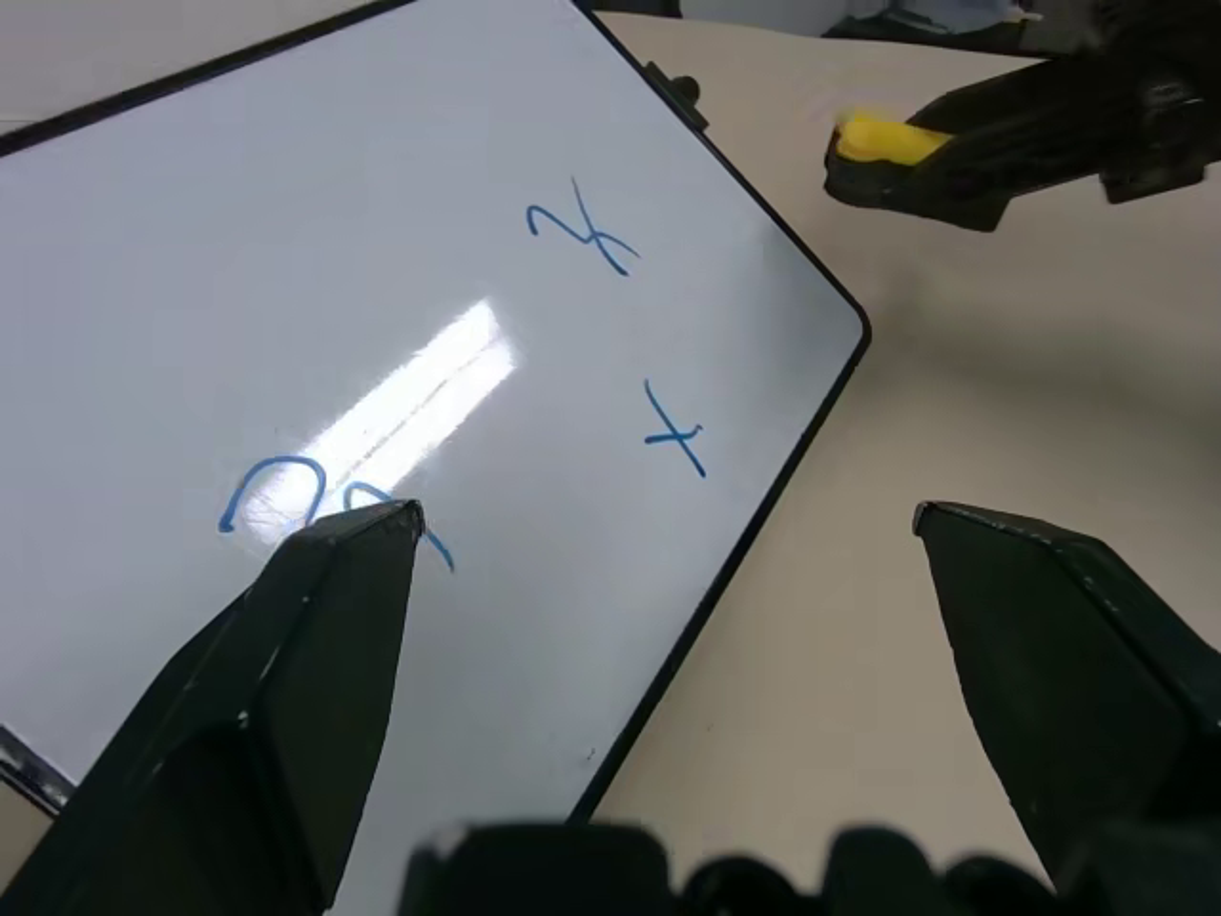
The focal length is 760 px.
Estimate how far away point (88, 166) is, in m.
0.170
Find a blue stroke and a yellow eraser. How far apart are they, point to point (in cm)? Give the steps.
Blue stroke: at (596, 237), depth: about 24.3 cm
Yellow eraser: at (870, 138), depth: about 27.8 cm
Difference across the image: about 11.2 cm
Depth difference = 27.8 - 24.3 = 3.5 cm
Distance = sqrt(difference across the image^2 + depth difference^2) = sqrt(11.2^2 + 3.5^2) = 11.7 cm
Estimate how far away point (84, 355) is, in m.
0.157
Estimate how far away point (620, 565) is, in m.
0.207
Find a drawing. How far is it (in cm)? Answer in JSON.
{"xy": [281, 458], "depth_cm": 17.1}
